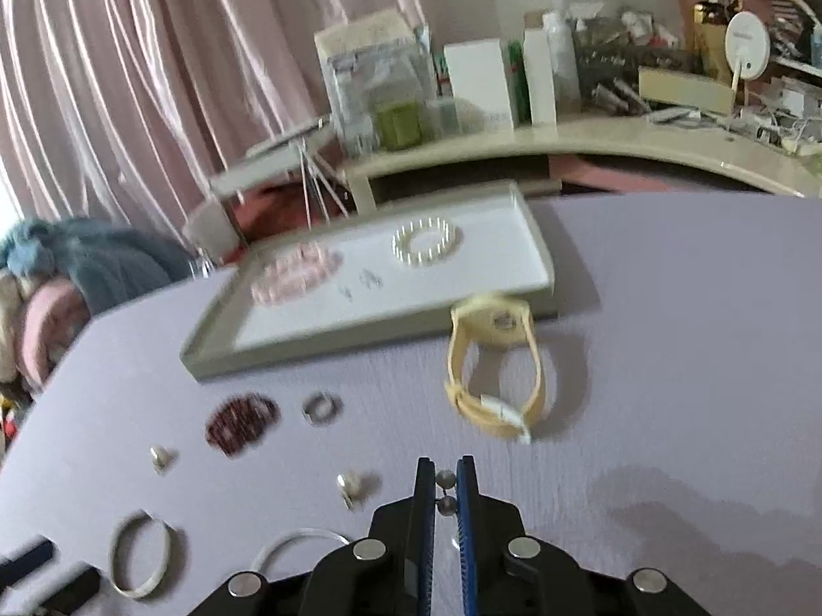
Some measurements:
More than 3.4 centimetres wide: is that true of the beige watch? yes
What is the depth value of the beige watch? The estimated depth of the beige watch from the camera is 23.1 centimetres.
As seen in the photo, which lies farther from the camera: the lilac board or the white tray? Between the lilac board and the white tray, the object deeper in the scene is the white tray.
